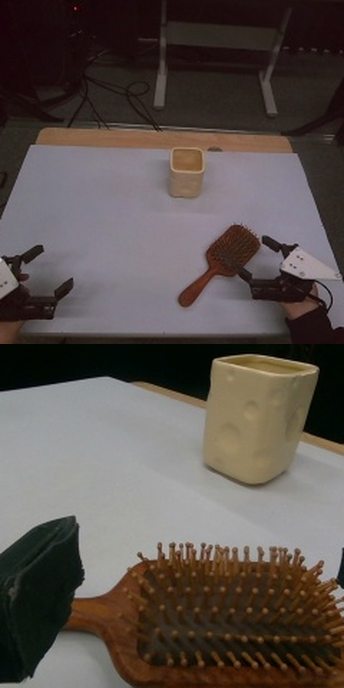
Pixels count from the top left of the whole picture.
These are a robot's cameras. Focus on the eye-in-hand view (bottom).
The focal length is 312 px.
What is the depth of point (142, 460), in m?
0.357
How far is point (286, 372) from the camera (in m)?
0.319
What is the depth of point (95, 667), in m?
0.162
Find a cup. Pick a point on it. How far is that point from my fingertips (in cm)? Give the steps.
Where the fingertips would meet: pixel (202, 539), depth ≈ 11.2 cm
Cup: pixel (258, 417), depth ≈ 27.7 cm
Forward = object depth − fingertip depth = 27.7 − 11.2 = 16.5 cm
Right of the fingertips ≈ 6.3 cm
Down from the fingertips ≈ -9.7 cm
Distance = √(forward² + right² + down²) = √(16.5² + 6.3² + (-9.7)²) = 20.2 cm
